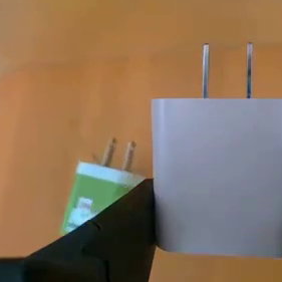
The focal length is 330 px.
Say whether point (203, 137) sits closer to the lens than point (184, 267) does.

yes

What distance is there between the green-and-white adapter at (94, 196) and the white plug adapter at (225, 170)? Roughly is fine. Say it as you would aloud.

ten centimetres

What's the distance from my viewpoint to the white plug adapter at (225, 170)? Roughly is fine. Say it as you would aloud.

eight centimetres

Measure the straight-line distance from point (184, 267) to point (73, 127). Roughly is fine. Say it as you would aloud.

eleven centimetres

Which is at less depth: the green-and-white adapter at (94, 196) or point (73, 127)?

the green-and-white adapter at (94, 196)

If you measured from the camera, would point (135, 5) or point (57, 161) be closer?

point (135, 5)

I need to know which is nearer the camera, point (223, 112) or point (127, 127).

point (223, 112)

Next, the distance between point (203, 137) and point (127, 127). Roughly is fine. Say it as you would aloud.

thirteen centimetres

